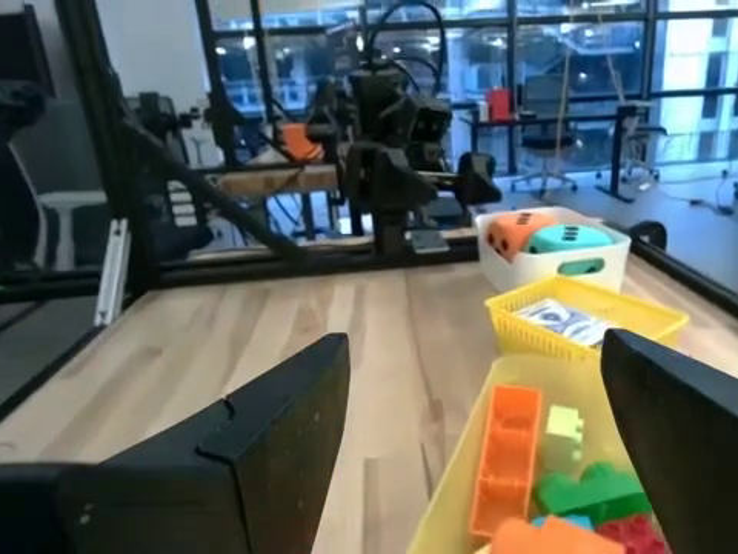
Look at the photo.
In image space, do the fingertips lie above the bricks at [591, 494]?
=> yes
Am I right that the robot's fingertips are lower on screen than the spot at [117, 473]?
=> no
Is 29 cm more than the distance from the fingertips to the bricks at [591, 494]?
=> yes
